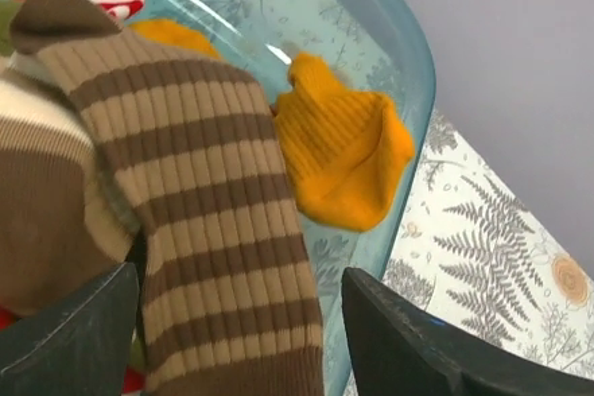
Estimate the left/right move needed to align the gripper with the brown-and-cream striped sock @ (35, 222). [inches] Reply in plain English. The left/right gap between the gripper fingers and the brown-and-cream striped sock @ (35, 222) measures 2.4 inches to the left.
